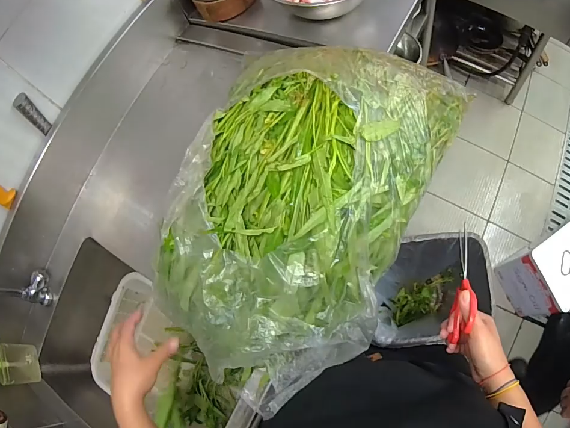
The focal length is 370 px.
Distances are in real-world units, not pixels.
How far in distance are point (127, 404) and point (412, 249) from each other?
754 millimetres

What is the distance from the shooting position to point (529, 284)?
3.361ft

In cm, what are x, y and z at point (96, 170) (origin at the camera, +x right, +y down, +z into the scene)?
(-42.8, -10.1, 75.5)

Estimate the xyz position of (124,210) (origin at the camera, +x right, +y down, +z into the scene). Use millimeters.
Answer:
(-330, -11, 707)

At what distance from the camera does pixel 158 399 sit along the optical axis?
2.191ft

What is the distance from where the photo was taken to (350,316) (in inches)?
19.42

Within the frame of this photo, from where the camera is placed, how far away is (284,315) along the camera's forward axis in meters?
0.512

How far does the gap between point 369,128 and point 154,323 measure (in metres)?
0.716

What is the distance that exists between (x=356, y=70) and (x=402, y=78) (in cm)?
7.4

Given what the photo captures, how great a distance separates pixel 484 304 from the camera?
81.7 cm

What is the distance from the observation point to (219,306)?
0.507 meters

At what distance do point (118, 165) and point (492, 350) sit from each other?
2.526ft

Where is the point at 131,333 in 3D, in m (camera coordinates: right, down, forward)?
(-0.207, 0.153, 0.442)

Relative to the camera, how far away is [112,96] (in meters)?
0.731

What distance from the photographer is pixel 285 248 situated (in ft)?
1.564

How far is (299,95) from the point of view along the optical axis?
0.536 m

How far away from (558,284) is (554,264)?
67 mm
